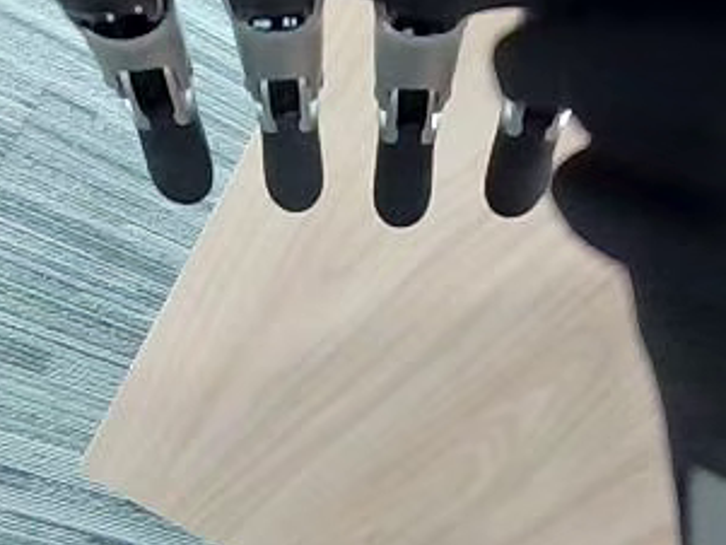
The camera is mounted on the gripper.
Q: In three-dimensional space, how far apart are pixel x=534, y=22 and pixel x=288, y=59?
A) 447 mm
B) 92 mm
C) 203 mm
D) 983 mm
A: B
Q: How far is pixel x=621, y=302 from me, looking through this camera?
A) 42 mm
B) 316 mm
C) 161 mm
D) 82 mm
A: B
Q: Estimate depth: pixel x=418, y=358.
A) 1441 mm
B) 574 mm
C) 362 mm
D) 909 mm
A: C
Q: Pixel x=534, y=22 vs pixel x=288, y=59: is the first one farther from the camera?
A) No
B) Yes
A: A
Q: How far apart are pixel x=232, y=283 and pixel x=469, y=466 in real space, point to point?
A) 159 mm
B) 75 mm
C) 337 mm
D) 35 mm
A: A
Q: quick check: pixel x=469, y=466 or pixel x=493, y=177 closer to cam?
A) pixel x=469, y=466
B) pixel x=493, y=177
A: B
